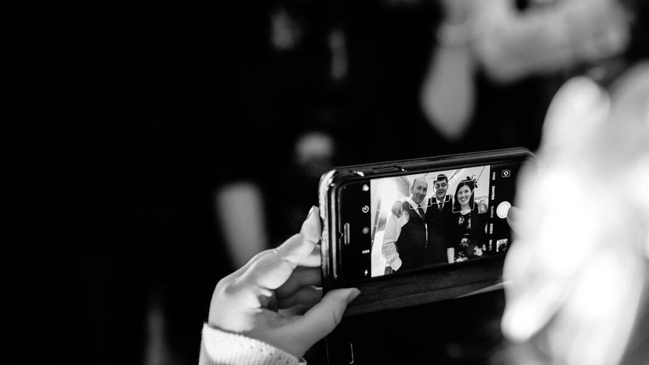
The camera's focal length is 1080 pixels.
> From this vantage point, how far off is the phone screen @ (x=426, y=220)? Answer in cm.
73.3
> What distance is the black phone case @ (x=415, y=312) from the camera at? Answer in cm.
71.9
> i need the depth for point (x=448, y=193)
Answer in cm.
72.6
> If I'm looking through this camera, how far away is point (x=598, y=167)? Answer in cm.
43.4
